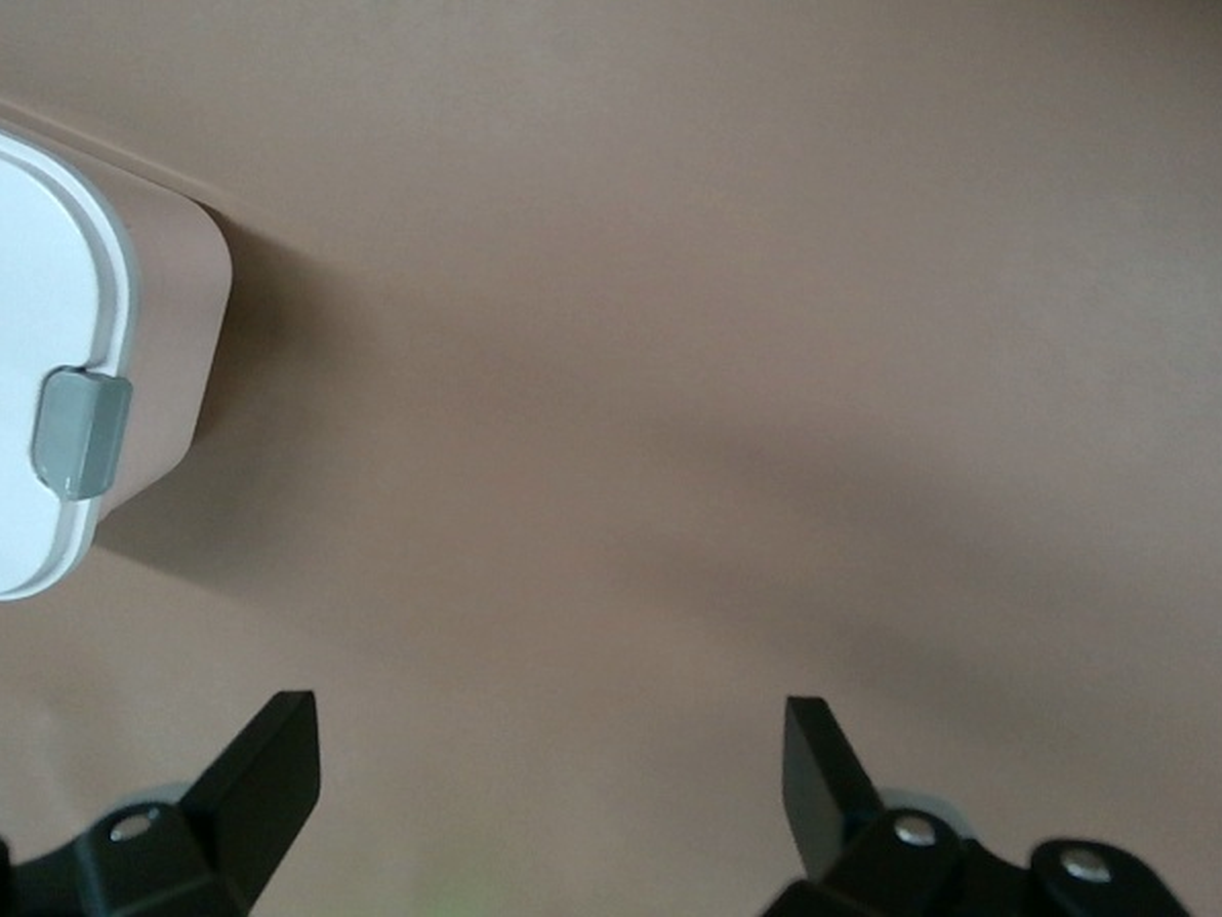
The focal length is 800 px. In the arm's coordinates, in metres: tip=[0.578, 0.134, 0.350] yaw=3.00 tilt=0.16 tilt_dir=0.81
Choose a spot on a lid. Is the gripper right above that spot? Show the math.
Lid: at (44, 269)
Where the gripper would land: (639, 389)
Offset right in the image ≈ -0.260 m
Offset up in the image ≈ 0.084 m
Image right, in the arm's axes = (cos(yaw), sin(yaw)) = (cos(3.00), sin(3.00)) = (-0.990, 0.141)
Image up, in the arm's axes = (-sin(yaw), cos(yaw)) = (-0.141, -0.990)
Move = offset right × image right + offset up × image up = -0.260 × (-0.990, 0.141) + 0.084 × (-0.141, -0.990) = (0.246, -0.120) m
Target = tip + move = (0.578, 0.134) + (0.246, -0.120) = (0.824, 0.014) m
Distance to move = √(0.246² + (-0.120)²) = 0.274 m
Lined up (within 0.02 m)? 0.274 ≥ 0.02, so no
